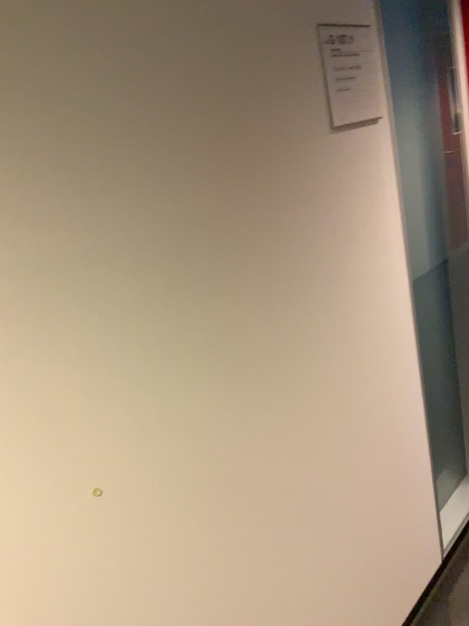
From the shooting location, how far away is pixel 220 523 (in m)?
0.98

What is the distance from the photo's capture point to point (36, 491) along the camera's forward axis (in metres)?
0.72

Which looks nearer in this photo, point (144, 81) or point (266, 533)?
point (144, 81)

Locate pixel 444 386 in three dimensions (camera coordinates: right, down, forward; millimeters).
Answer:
(771, 292, 1896)

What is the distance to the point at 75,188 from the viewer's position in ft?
2.42

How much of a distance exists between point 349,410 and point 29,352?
0.83 m

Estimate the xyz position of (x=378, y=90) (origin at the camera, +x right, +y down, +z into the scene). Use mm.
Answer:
(366, -543, 1309)

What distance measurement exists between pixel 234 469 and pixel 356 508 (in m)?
0.51

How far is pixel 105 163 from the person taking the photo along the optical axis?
771mm

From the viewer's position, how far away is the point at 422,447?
159cm

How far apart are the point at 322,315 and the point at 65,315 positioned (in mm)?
627

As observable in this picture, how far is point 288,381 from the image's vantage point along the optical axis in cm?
111

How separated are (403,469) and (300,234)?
0.83 metres

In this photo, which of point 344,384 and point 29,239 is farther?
point 344,384

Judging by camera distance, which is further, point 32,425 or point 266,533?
point 266,533

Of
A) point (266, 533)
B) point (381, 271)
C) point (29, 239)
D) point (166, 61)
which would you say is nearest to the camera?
point (29, 239)

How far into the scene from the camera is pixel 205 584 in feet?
3.17

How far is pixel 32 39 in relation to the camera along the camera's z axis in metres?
0.69

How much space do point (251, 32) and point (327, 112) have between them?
0.88ft

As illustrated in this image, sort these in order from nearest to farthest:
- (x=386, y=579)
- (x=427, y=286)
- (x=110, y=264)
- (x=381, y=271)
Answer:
1. (x=110, y=264)
2. (x=381, y=271)
3. (x=386, y=579)
4. (x=427, y=286)

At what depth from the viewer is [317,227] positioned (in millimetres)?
1154

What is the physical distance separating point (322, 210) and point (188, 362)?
19.4 inches

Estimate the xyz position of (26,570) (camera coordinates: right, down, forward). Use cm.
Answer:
(-28, 36, 71)
